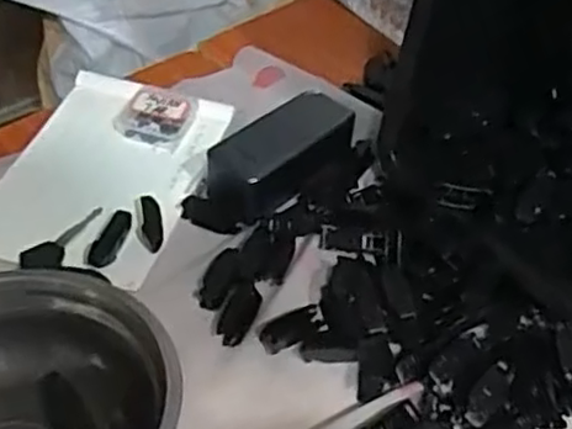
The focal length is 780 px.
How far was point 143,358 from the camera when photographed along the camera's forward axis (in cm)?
48.5

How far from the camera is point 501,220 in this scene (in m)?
0.540

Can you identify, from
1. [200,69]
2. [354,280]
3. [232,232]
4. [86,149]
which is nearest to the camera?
[354,280]

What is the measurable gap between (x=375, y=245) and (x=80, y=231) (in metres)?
0.220

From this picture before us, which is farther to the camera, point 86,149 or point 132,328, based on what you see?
point 86,149

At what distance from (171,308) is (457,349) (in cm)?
19.7

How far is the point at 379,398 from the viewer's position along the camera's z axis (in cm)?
49.1

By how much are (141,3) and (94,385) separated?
0.898 meters

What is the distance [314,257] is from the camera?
0.584 m

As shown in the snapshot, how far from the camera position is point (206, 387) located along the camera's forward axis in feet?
1.649

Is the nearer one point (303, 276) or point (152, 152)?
point (303, 276)

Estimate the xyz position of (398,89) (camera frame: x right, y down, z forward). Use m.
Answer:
(0.084, -0.093, 0.578)

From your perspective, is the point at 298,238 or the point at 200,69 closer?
the point at 298,238

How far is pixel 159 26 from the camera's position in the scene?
128.5 cm

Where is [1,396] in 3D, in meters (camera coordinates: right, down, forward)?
(-0.174, 0.111, 0.481)

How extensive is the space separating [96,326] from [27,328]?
43 mm

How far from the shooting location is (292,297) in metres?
0.553

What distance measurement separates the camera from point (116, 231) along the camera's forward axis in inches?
23.15

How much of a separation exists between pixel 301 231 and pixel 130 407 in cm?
18.9

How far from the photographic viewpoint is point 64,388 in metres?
0.483

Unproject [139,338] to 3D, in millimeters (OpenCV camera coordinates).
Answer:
(-90, 77, 484)

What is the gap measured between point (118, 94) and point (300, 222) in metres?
0.222

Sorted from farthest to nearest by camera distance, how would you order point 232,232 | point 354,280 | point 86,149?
point 86,149 > point 232,232 > point 354,280
